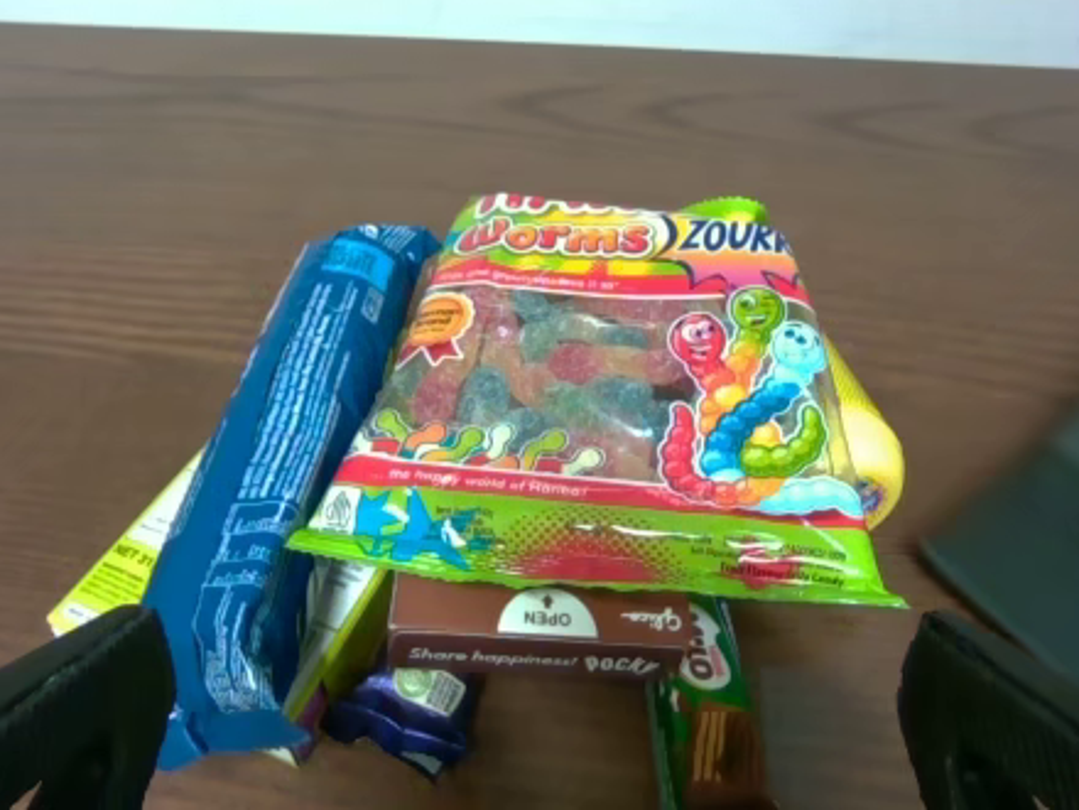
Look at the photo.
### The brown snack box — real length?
73 millimetres

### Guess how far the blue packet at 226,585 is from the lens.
182 millimetres

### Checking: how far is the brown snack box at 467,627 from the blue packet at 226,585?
57 millimetres

